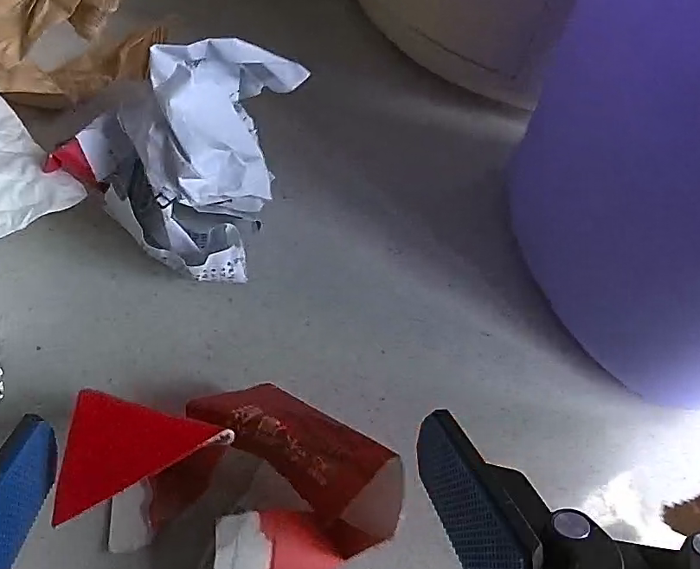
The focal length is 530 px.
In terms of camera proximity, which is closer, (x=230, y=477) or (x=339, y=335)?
(x=230, y=477)

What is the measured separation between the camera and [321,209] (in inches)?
7.92

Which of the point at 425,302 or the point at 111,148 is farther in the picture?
the point at 425,302

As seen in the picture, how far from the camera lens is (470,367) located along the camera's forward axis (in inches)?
7.01

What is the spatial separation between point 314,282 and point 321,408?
4.5 cm

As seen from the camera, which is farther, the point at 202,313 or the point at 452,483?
the point at 202,313

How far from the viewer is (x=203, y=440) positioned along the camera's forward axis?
103mm

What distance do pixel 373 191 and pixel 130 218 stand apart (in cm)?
10.1

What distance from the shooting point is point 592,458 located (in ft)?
0.562

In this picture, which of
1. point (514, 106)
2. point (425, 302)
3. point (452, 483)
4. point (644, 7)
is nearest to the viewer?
point (452, 483)

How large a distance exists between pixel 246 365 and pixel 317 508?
1.97 inches

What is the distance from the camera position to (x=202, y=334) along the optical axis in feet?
0.511

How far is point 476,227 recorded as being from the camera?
221 mm

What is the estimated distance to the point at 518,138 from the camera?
0.914 ft

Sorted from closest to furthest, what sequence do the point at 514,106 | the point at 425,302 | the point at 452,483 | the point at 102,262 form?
the point at 452,483 → the point at 102,262 → the point at 425,302 → the point at 514,106

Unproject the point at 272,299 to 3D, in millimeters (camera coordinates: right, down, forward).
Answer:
(-25, 5, 171)

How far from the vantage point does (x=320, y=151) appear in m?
0.222

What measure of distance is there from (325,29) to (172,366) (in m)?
0.231

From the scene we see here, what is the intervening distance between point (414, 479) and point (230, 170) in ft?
0.339

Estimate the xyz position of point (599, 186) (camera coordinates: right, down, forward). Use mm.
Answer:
(84, -31, 162)

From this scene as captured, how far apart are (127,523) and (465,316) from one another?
0.131 meters

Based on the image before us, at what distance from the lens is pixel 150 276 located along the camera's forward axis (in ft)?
0.532

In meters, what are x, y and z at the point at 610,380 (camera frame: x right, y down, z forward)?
(0.107, 0.037, 0.194)
